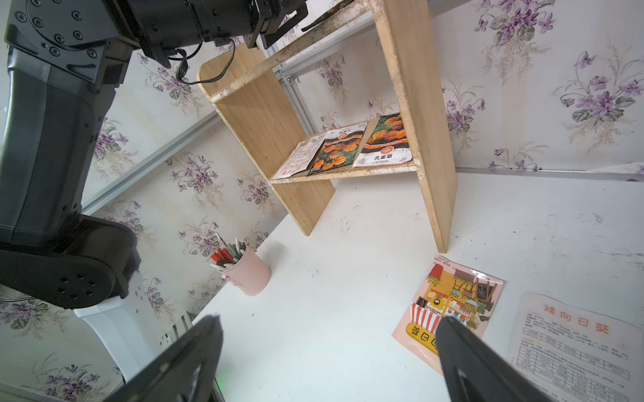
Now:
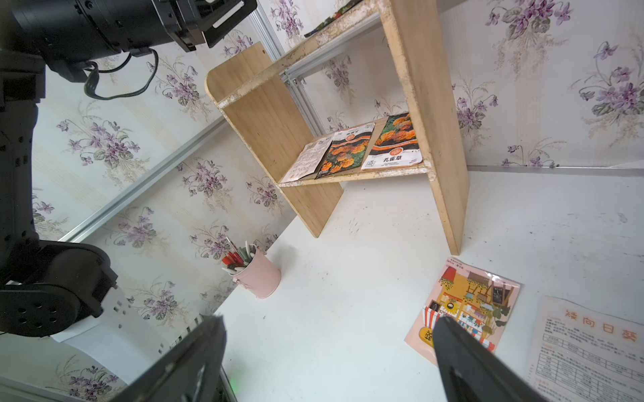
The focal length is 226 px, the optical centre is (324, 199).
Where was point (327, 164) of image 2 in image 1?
[319, 162]
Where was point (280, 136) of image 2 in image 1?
[272, 133]
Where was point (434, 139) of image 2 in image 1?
[424, 138]
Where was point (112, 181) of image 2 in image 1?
[98, 173]
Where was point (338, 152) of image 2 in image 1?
[330, 150]
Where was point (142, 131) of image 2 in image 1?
[131, 124]
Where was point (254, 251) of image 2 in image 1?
[244, 248]
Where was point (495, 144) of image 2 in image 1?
[483, 147]
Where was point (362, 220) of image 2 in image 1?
[353, 219]
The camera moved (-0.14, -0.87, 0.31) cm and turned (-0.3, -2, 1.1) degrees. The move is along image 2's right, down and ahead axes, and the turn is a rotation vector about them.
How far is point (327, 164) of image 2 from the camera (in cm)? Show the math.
In image 1: (319, 162)
Lens distortion: small
Without the rotation = (319, 162) rotated by (0.3, 2, -1.1) degrees = (326, 161)
Parallax in y = 161 - 164 = -3 px, too small to triangulate
Depth: about 49.9 cm
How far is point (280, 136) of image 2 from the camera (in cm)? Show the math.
In image 1: (272, 133)
Lens distortion: small
Without the rotation = (272, 133) rotated by (0.3, 2, -1.1) degrees = (279, 133)
Parallax in y = 133 - 136 = -3 px, too small to triangulate
Depth: about 59.8 cm
